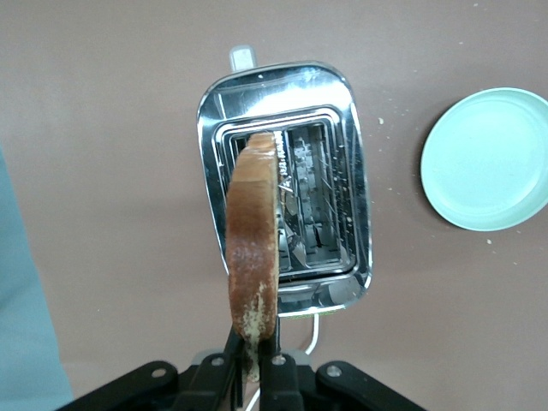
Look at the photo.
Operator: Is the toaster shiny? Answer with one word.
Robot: Yes
Operator: Is the distance from the camera to the brown bread slice @ (253, 257) smaller than the distance from the camera to pixel (346, 342)?
Robot: yes
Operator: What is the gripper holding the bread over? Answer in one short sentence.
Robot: The gripper is holding the bread over the toaster.
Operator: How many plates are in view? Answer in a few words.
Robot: One plate
Operator: What's the depth of the silver toaster @ (351, 197) in this frame (centimeters)? Round it.
Robot: 31cm
